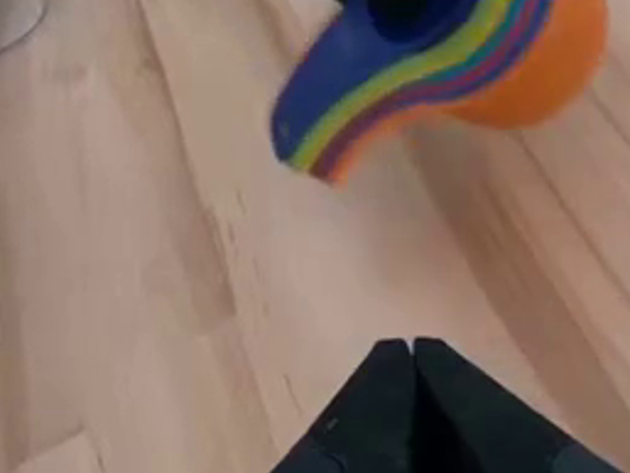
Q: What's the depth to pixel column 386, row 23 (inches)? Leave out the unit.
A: 12.1
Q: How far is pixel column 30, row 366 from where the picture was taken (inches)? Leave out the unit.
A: 17.2
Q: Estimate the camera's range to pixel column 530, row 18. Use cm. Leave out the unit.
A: 28.1
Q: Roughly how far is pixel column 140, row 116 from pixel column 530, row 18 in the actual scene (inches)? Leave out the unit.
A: 11.4
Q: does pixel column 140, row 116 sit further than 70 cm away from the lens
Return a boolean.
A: False
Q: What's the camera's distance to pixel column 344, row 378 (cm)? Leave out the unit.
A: 35.8
